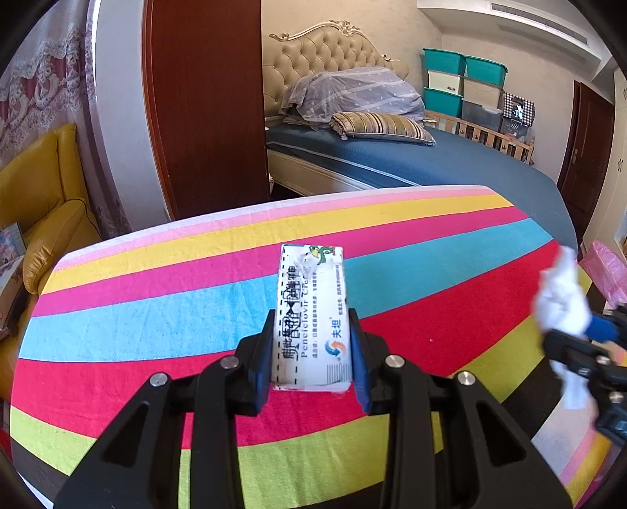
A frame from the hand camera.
Query: The dark wooden panel near x=208, y=106 and the white medicine box near x=312, y=298: which is further from the camera? Return JSON.
Result: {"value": "dark wooden panel"}
Query: Can you tell me which is farther away, the bed near x=431, y=165 or the rainbow-striped cloth near x=196, y=309? Return JSON.
Result: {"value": "bed"}
Query: Let me know the depth of point x=133, y=298. Use centimeters. Return JSON.
Result: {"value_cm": 17.8}
Query: distance from camera to point x=209, y=73? Use centimeters. Return JSON.
Result: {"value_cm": 35.9}
Query: Please give distance of the bed near x=431, y=165 from the white medicine box near x=312, y=298. Use centimeters. Return JSON.
Result: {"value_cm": 99.4}
Query: What's the camera's distance to point x=134, y=194? Use centimeters. Return JSON.
Result: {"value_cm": 97.7}
